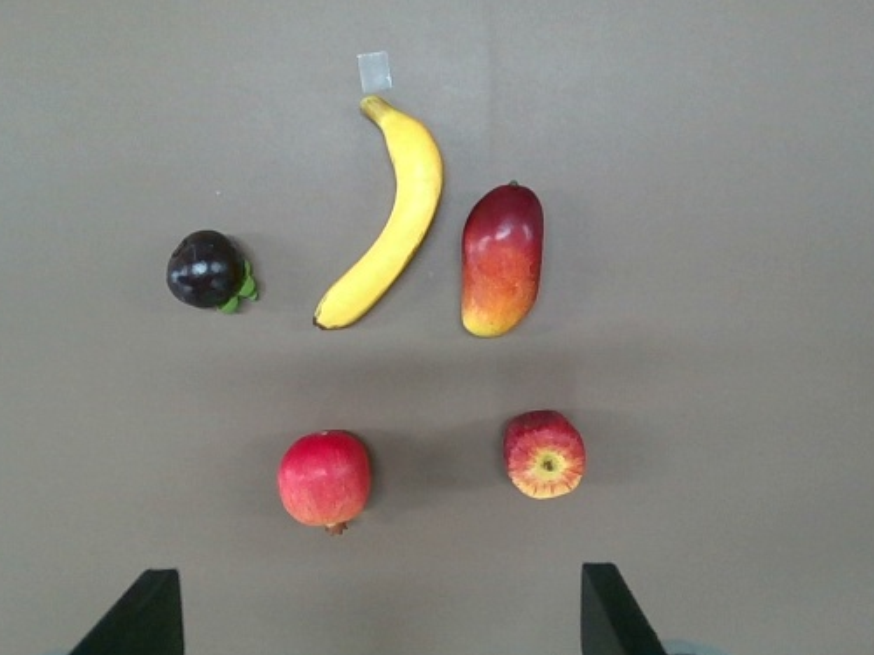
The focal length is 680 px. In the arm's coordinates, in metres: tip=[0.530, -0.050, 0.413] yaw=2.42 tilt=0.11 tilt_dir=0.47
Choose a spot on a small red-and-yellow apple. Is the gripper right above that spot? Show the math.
Small red-and-yellow apple: at (546, 453)
Spot straight below the gripper: (437, 303)
Error right in the image ≈ 0.086 m
Error up in the image ≈ -0.111 m
Image right, in the arm's axes = (cos(yaw), sin(yaw)) = (cos(2.42), sin(2.42)) = (-0.751, 0.661)
Image up, in the arm's axes = (-sin(yaw), cos(yaw)) = (-0.661, -0.751)
Move = error right × image right + error up × image up = 0.086 × (-0.751, 0.661) + (-0.111) × (-0.661, -0.751) = (0.009, 0.140) m
Target = tip + move = (0.530, -0.050) + (0.009, 0.140) = (0.539, 0.090) m
Length of the move = √(0.009² + 0.140²) = 0.140 m
Lined up (within 0.02 m)? 0.140 ≥ 0.02, so no
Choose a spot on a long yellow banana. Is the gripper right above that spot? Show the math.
Long yellow banana: at (394, 224)
Spot straight below the gripper: (437, 303)
Error right in the image ≈ -0.031 m
Error up in the image ≈ 0.069 m
Image right, in the arm's axes = (cos(yaw), sin(yaw)) = (cos(2.42), sin(2.42)) = (-0.751, 0.661)
Image up, in the arm's axes = (-sin(yaw), cos(yaw)) = (-0.661, -0.751)
Move = error right × image right + error up × image up = -0.031 × (-0.751, 0.661) + 0.069 × (-0.661, -0.751) = (-0.022, -0.072) m
Target = tip + move = (0.530, -0.050) + (-0.022, -0.072) = (0.508, -0.122) m
Length of the move = √((-0.022)² + (-0.072)²) = 0.075 m
Lined up (within 0.02 m)? 0.075 ≥ 0.02, so no
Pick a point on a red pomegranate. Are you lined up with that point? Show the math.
Red pomegranate: at (326, 479)
Spot straight below the gripper: (437, 303)
Error right in the image ≈ -0.089 m
Error up in the image ≈ -0.130 m
Image right, in the arm's axes = (cos(yaw), sin(yaw)) = (cos(2.42), sin(2.42)) = (-0.751, 0.661)
Image up, in the arm's axes = (-sin(yaw), cos(yaw)) = (-0.661, -0.751)
Move = error right × image right + error up × image up = -0.089 × (-0.751, 0.661) + (-0.130) × (-0.661, -0.751) = (0.153, 0.039) m
Target = tip + move = (0.530, -0.050) + (0.153, 0.039) = (0.683, -0.011) m
Length of the move = √(0.153² + 0.039²) = 0.158 m
Lined up (within 0.02 m)? 0.158 ≥ 0.02, so no
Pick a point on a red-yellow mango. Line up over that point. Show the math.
Red-yellow mango: at (500, 261)
Spot straight below the gripper: (437, 303)
Error right in the image ≈ 0.051 m
Error up in the image ≈ 0.041 m
Image right, in the arm's axes = (cos(yaw), sin(yaw)) = (cos(2.42), sin(2.42)) = (-0.751, 0.661)
Image up, in the arm's axes = (-sin(yaw), cos(yaw)) = (-0.661, -0.751)
Move = error right × image right + error up × image up = 0.051 × (-0.751, 0.661) + 0.041 × (-0.661, -0.751) = (-0.065, 0.003) m
Target = tip + move = (0.530, -0.050) + (-0.065, 0.003) = (0.465, -0.047) m
Length of the move = √((-0.065)² + 0.003²) = 0.065 m
Lined up before the move (within 0.02 m)? 0.065 ≥ 0.02, so no
